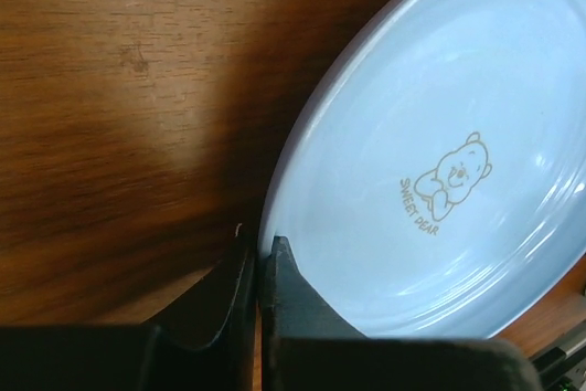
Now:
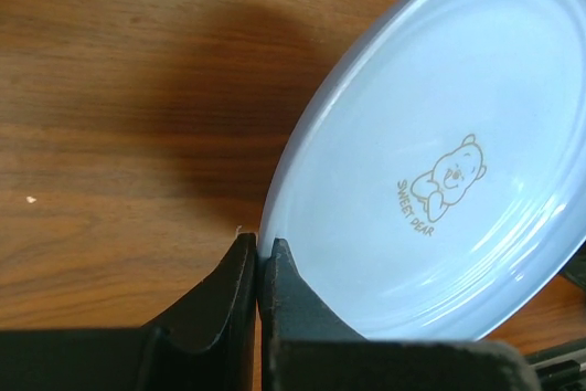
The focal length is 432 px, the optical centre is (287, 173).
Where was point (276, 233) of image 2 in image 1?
moved
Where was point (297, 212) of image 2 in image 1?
moved
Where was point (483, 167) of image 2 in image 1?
moved
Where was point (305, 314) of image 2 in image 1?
on the gripper
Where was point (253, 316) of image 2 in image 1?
on the gripper
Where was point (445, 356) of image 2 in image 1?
on the gripper
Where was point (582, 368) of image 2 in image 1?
[567, 356]
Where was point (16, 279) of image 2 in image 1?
out of view
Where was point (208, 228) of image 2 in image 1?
out of view
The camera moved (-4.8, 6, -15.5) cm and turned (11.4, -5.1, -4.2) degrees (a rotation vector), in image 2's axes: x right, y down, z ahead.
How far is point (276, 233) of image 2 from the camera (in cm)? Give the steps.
Match in image 1: it moved, so can't triangulate
Depth by eye ≈ 12.8 cm
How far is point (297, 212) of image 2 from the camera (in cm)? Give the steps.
Match in image 1: it moved, so can't triangulate
Depth by eye ≈ 14.7 cm
